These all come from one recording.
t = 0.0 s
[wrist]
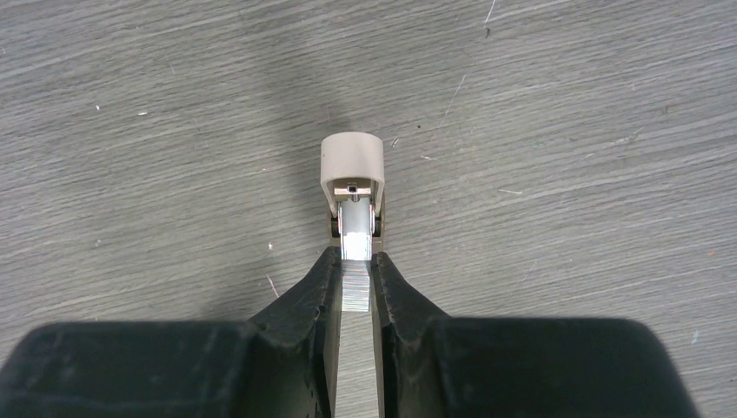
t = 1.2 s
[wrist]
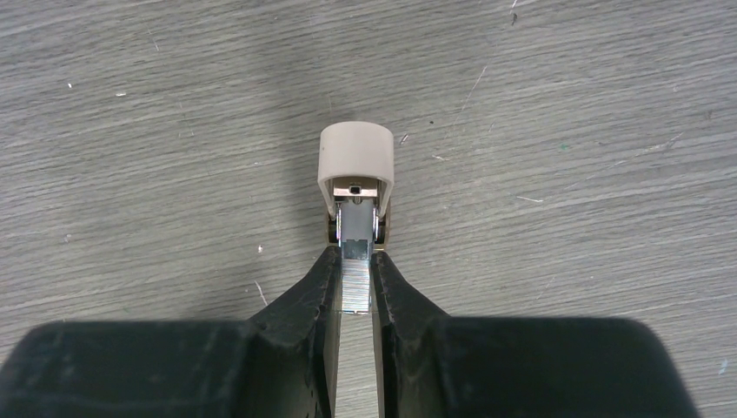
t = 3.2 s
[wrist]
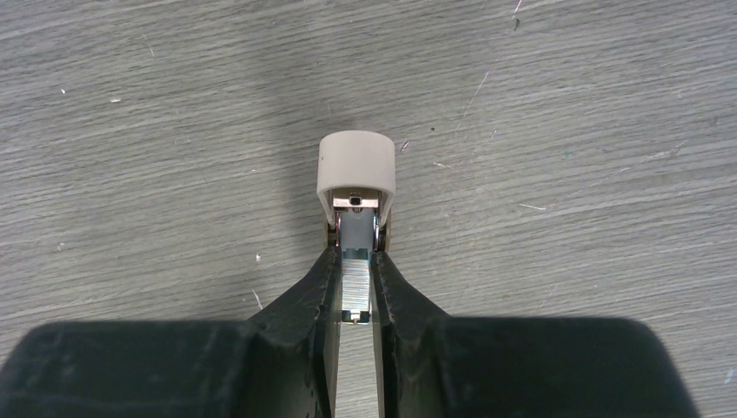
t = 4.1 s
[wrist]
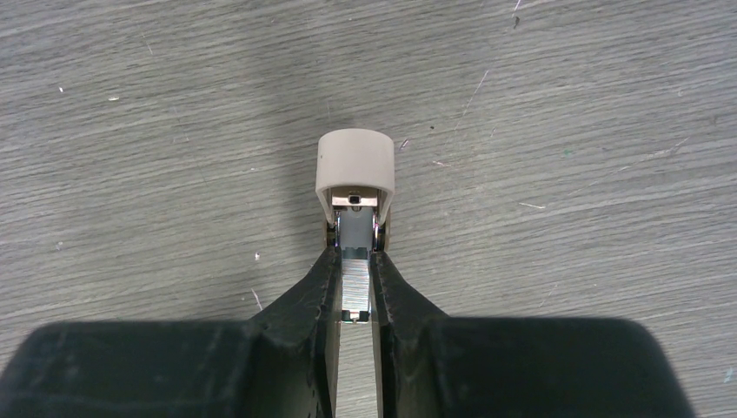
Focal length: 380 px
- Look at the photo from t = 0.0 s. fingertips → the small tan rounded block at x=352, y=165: 0.04 metres.
